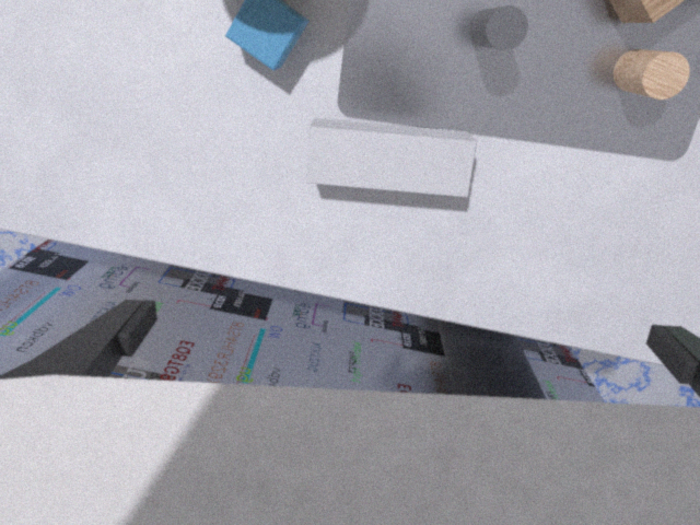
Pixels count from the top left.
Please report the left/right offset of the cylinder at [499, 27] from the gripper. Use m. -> 0.062 metres to the right
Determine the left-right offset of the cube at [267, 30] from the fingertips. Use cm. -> 6.4 centimetres to the left
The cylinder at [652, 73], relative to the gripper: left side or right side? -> right
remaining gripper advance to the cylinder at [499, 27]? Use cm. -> 22.2 centimetres
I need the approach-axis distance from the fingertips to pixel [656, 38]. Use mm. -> 276 millimetres
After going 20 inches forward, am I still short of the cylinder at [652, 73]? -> no
